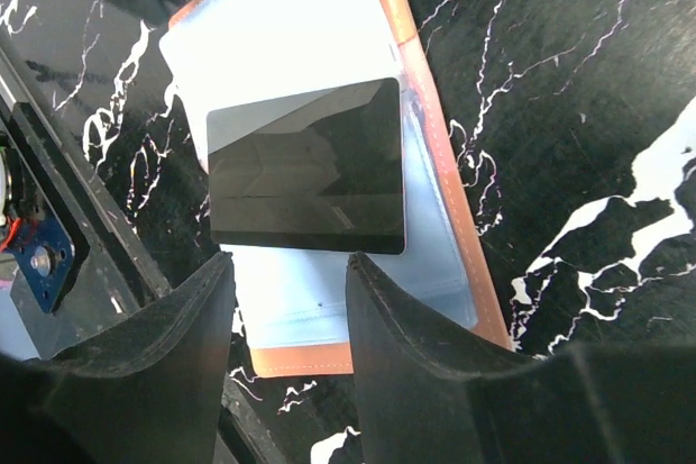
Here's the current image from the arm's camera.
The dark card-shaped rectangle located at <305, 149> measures 54 mm across.
